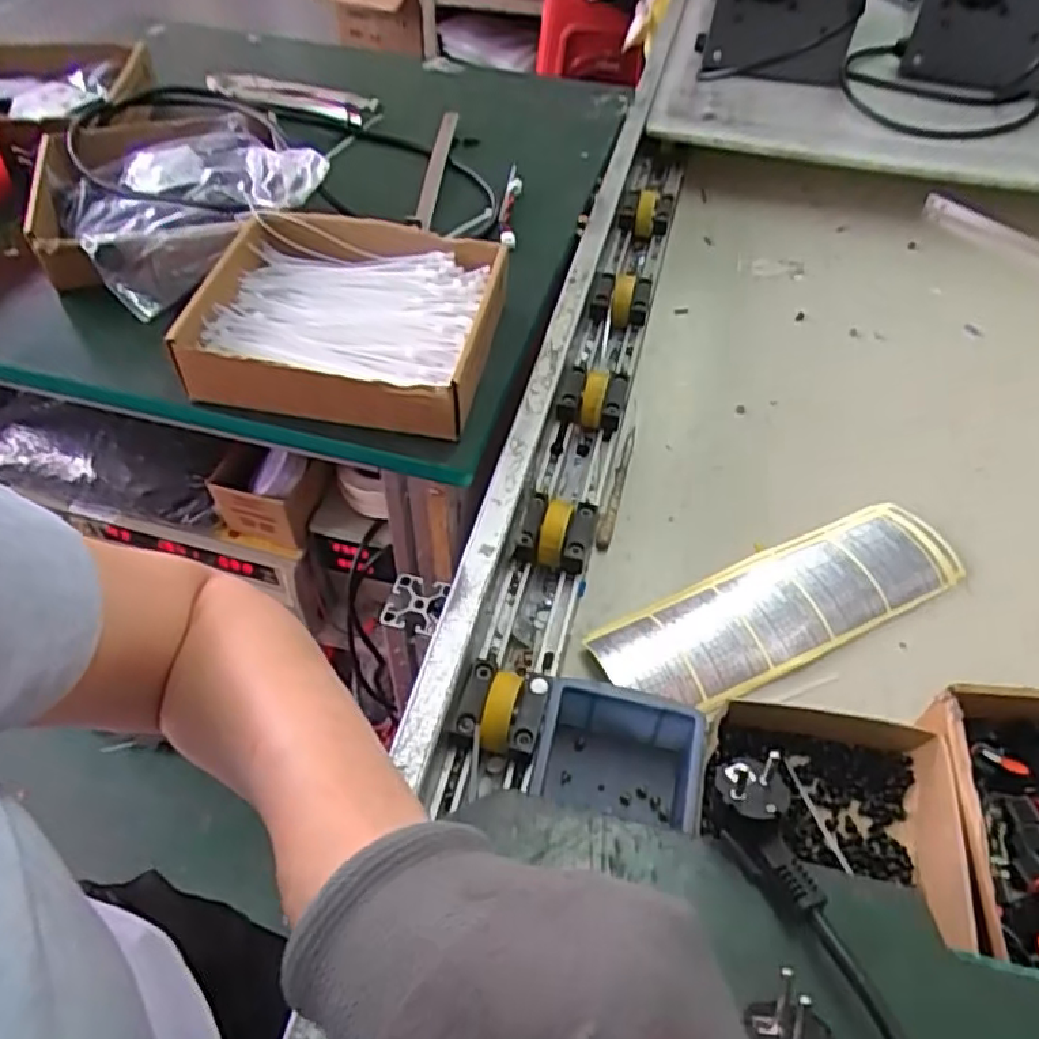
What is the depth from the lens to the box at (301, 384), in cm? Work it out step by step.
Edge pixels: (169, 328), (482, 375)
True size across the line of sight ~ 24.7 cm
Size in the image = sqrt((482 - 169)**2 + (375 - 328)**2) = 317 px
Focal length ~ 800 px
Depth = focal length * true size / size in the image = 800 * 24.7 / 317 = 62.3 cm
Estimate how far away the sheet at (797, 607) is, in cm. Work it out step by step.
Edge pixels: (621, 687), (934, 530)
True size across the line of sight ~ 25.5 cm
Size in the image = sqrt((934 - 621)**2 + (687 - 530)**2) = 350 px
Depth = focal length * true size / size in the image = 800 * 25.5 / 350 = 58.3 cm
